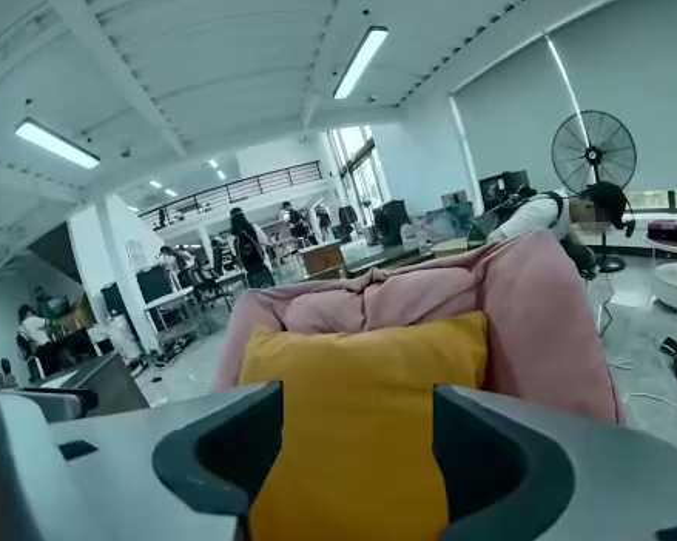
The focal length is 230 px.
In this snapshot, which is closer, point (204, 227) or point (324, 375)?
point (324, 375)

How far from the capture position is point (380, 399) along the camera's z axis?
245 mm

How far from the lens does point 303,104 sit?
3.03m

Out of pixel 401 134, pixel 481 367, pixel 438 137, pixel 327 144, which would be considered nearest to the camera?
pixel 481 367

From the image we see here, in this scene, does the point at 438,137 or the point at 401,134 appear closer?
the point at 438,137

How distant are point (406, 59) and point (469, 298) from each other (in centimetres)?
363.1

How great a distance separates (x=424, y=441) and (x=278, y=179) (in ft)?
17.95

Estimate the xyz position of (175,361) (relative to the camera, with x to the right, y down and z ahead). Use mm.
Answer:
(-2196, 1207, 2648)

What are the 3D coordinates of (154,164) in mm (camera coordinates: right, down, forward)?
(-2761, -1589, 2814)

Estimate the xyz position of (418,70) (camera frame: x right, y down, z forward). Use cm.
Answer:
(114.9, -297.5, 268.6)

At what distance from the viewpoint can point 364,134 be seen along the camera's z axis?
184.67 inches

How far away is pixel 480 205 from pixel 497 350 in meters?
3.68

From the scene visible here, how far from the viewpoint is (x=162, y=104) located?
75.73 inches

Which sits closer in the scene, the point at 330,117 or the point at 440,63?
the point at 440,63

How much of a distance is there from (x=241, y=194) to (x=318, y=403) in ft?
17.70

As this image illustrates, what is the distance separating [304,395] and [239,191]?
539.6cm

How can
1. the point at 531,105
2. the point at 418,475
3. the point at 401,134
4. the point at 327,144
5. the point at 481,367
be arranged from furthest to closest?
1. the point at 327,144
2. the point at 401,134
3. the point at 531,105
4. the point at 481,367
5. the point at 418,475

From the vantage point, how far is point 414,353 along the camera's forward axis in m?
0.27

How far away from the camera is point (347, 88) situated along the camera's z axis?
2.38m

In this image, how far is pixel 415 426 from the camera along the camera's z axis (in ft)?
0.73

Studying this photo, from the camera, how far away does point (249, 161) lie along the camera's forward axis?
4657 millimetres

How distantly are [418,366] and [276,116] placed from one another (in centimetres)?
400.5

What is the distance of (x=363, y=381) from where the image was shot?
26.1 cm
